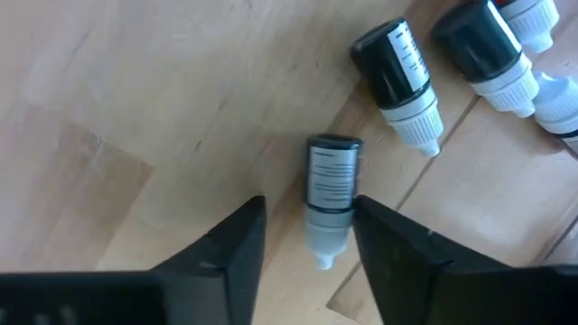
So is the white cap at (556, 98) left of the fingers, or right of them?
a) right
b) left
a) right

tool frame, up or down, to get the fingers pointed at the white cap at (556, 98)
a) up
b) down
a) up

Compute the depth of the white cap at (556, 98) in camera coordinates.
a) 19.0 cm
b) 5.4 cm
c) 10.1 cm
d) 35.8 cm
c) 10.1 cm

